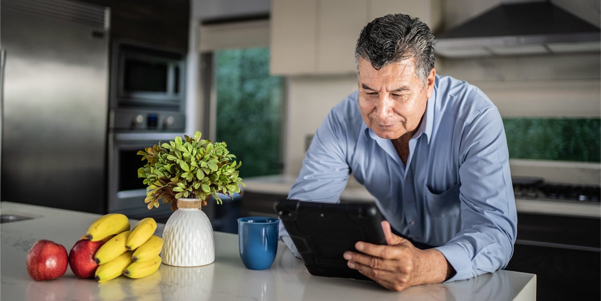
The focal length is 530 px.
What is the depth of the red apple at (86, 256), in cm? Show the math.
Edges: (86, 239), (86, 278)
True size ≈ 8.5 cm
Size in pixels = 278 − 239 = 39 px
Depth = focal length × true size ÷ size in pixels = 530 × 8.5 ÷ 39 = 115.5 cm
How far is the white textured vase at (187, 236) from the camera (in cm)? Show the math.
Edges: (187, 198), (187, 267)
True size ≈ 16.3 cm
Size in pixels = 267 − 198 = 69 px
Depth = focal length × true size ÷ size in pixels = 530 × 16.3 ÷ 69 = 125.2 cm
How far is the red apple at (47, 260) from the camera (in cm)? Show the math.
Edges: (26, 261), (68, 261)
True size ≈ 8.9 cm
Size in pixels = 68 − 26 = 42 px
Depth = focal length × true size ÷ size in pixels = 530 × 8.9 ÷ 42 = 112.3 cm
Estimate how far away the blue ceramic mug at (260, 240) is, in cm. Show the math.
Edges: (258, 216), (258, 270)
True size ≈ 12.6 cm
Size in pixels = 270 − 216 = 54 px
Depth = focal length × true size ÷ size in pixels = 530 × 12.6 ÷ 54 = 123.7 cm
